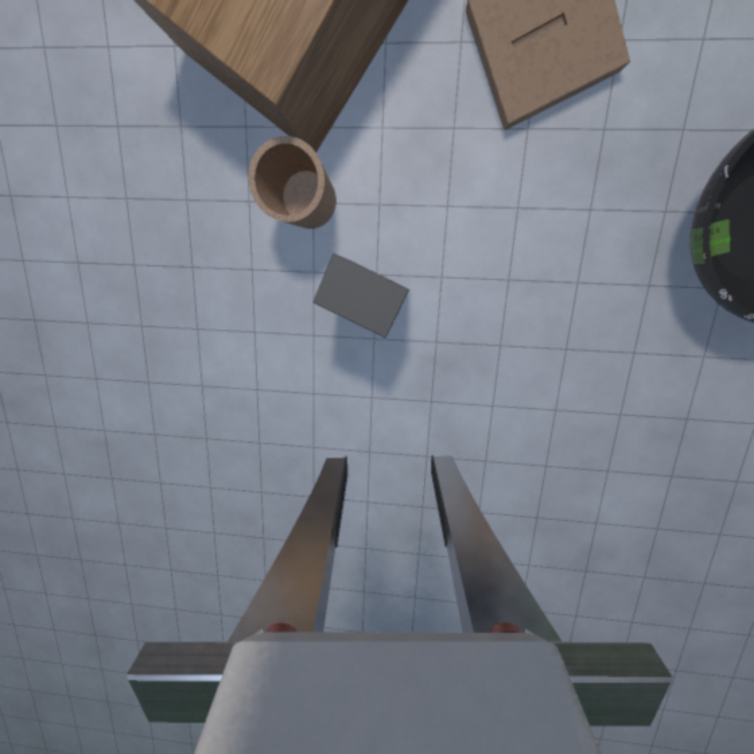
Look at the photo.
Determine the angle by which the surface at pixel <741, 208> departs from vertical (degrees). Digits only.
90
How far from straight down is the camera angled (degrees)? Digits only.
15
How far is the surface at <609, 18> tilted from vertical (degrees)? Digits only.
90
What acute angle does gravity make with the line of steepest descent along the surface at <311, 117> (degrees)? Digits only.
0
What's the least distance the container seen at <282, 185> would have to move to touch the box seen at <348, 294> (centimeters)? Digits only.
3.0
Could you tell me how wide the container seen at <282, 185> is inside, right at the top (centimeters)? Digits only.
3.8
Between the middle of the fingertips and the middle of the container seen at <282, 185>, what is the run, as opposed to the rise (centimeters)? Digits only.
13.6
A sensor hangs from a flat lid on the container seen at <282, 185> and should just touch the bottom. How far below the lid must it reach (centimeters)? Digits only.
4.1
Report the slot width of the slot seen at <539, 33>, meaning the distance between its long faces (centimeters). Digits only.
0.7
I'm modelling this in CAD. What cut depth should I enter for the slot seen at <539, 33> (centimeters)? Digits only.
0.3
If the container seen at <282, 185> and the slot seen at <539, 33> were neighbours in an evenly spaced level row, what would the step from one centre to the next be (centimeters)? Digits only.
16.8
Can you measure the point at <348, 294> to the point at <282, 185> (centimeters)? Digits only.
10.6
